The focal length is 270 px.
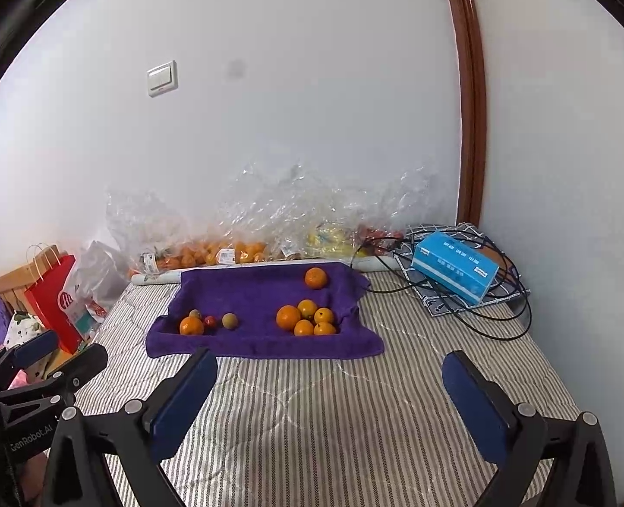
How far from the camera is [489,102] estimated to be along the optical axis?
18.94 inches

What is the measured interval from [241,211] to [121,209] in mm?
294

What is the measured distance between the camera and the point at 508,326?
36.4cm

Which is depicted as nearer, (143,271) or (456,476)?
(456,476)

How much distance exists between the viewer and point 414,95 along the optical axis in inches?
21.73

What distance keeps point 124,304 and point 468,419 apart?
0.706 m

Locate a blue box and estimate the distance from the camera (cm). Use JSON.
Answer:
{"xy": [455, 269], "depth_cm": 41.8}

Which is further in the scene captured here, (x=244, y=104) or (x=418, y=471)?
(x=244, y=104)

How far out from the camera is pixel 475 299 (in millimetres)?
403

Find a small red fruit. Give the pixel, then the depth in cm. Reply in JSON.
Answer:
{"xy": [211, 321], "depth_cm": 43.2}

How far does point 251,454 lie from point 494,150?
779mm

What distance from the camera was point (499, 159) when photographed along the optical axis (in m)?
0.500

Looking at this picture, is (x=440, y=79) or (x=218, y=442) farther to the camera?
(x=440, y=79)

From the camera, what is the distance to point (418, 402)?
282mm

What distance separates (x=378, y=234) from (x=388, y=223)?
0.043 metres

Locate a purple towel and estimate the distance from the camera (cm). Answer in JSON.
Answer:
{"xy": [256, 292], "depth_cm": 52.6}

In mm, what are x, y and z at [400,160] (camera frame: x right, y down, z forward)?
(224, -245, 633)

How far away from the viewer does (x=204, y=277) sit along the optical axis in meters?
0.553

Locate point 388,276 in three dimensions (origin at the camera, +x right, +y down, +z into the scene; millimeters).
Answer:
(160, 47, 540)

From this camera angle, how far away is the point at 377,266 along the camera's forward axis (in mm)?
551
